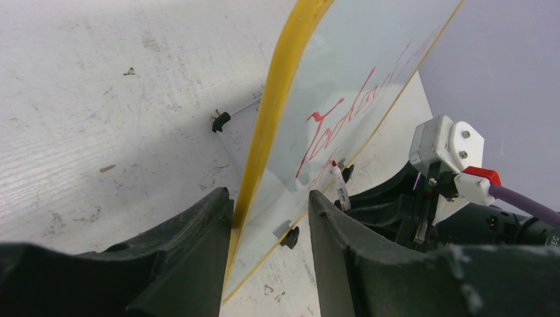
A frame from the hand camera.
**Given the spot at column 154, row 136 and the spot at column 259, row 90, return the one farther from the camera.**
the spot at column 259, row 90

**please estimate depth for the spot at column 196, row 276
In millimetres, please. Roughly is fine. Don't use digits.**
eighty-seven millimetres

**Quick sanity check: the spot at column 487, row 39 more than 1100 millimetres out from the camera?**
no

